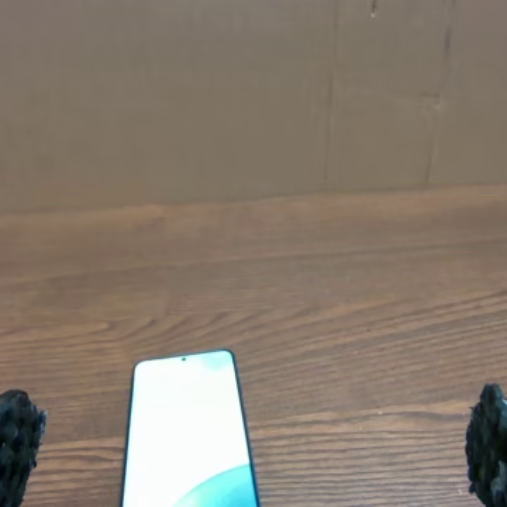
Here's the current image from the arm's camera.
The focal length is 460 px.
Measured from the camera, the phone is 27.1 cm away.
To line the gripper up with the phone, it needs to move 4.1 cm left.
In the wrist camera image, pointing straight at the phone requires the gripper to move down.
